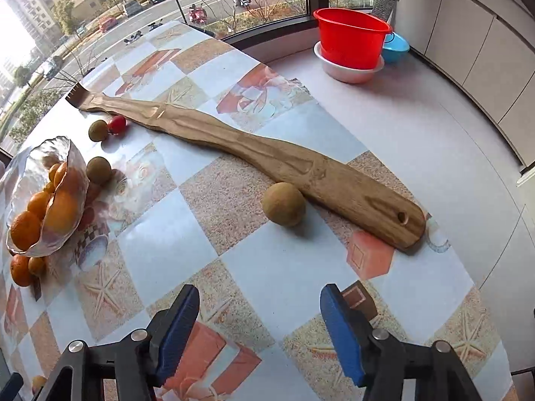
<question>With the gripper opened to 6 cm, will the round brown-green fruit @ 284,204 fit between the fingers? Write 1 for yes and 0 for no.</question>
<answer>1</answer>
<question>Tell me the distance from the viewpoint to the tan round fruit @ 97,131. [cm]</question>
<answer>Looks like 18.6 cm.</answer>
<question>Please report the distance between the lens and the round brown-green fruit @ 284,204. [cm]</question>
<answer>Close to 12.6 cm.</answer>
